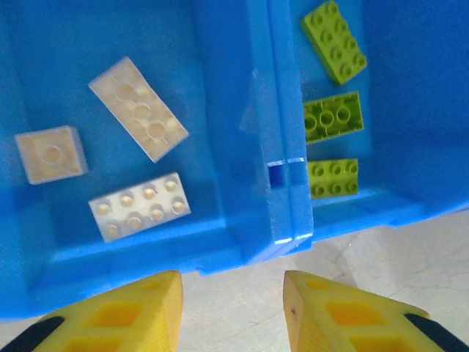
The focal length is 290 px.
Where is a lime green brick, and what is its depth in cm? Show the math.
Position in the image: (333, 116)
Opposite edges: (327, 97), (336, 136)
Apparent span = sqrt((336 - 327)^2 + (136 - 97)^2) = 40 px
True span ≈ 3.3 cm
Depth = focal length * true span / apparent span = 290 * 3.3 / 40 = 23.9 cm
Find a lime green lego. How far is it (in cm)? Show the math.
Position in the image: (325, 26)
Opposite edges: (317, 53), (351, 33)
Apparent span = sqrt((351 - 317)^2 + (53 - 33)^2) = 39 px
True span ≈ 3.5 cm
Depth = focal length * true span / apparent span = 290 * 3.5 / 39 = 26.0 cm
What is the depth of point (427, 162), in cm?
21.8
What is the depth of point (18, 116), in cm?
18.8
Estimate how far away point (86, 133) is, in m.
0.207
